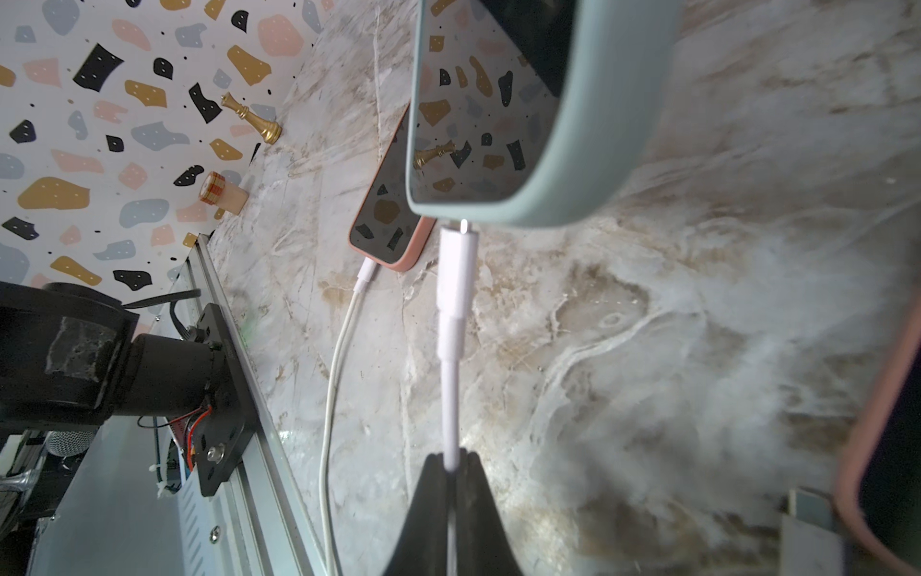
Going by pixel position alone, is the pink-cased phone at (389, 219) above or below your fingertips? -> above
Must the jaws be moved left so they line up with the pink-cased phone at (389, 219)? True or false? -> true
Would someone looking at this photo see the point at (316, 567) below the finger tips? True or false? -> true
